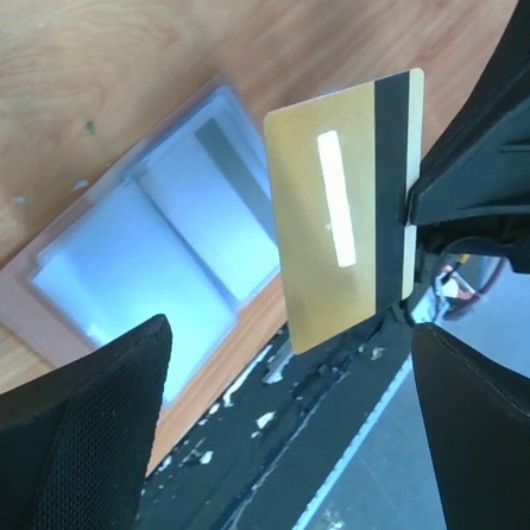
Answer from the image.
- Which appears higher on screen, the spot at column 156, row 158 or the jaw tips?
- the spot at column 156, row 158
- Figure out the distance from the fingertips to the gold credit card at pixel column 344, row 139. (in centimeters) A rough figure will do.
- around 6cm
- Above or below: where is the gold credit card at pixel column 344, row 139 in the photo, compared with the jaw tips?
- above
